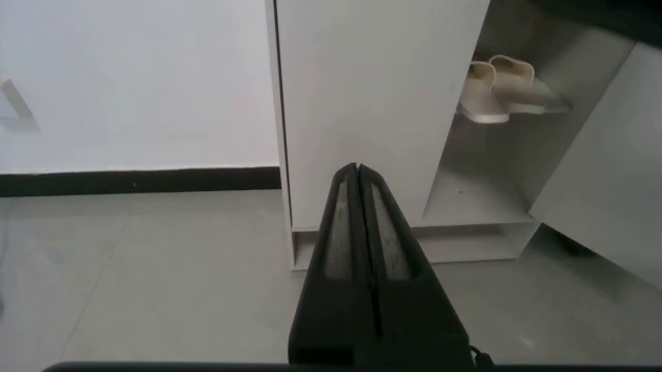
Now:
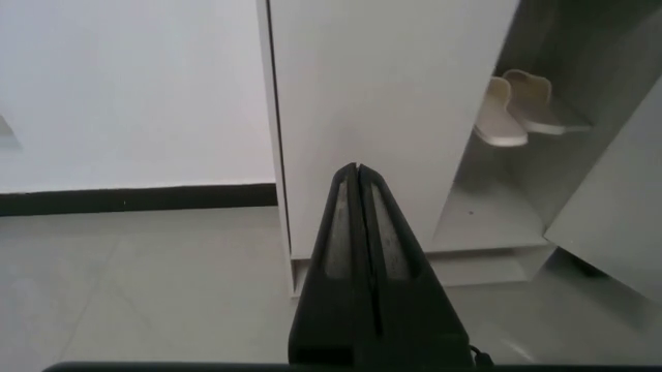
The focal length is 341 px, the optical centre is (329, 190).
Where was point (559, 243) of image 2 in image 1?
[542, 220]
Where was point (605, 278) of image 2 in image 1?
[591, 255]
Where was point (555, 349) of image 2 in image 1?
[539, 319]
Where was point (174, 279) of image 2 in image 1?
[180, 255]
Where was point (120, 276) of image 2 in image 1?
[130, 252]
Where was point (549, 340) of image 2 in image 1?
[533, 311]
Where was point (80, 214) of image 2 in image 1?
[90, 196]
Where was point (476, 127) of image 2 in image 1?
[462, 107]
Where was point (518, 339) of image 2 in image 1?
[504, 310]
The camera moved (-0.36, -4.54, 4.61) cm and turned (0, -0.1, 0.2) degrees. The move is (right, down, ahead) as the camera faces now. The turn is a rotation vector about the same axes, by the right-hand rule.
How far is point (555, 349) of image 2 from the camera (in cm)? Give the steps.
In image 1: (539, 319)
Lens distortion: small
Without the rotation = (539, 319) rotated by (0, 0.1, -0.2) degrees = (540, 318)
Disparity in y = 318 − 349 = -31 px
Pixels from centre = 318 − 190 = 128 px
Depth = (focal length × move down − pixels from centre × move ahead) ÷ disparity = (341 × (-4.54) − 128 × 4.61) ÷ (-31) = (-1548.14 − 590.08) ÷ (-31) = -2138.22 ÷ (-31) = 69.0 cm
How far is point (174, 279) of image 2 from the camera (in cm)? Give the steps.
In image 1: (180, 255)
Lens distortion: small
Without the rotation = (180, 255) rotated by (0, 0.1, -0.2) degrees = (181, 255)
Disparity in y = 255 − 279 = -24 px
Pixels from centre = 255 − 190 = 65 px
Depth = (focal length × move down − pixels from centre × move ahead) ÷ disparity = (341 × (-4.54) − 65 × 4.61) ÷ (-24) = (-1548.14 − 299.65) ÷ (-24) = -1847.79 ÷ (-24) = 77.0 cm
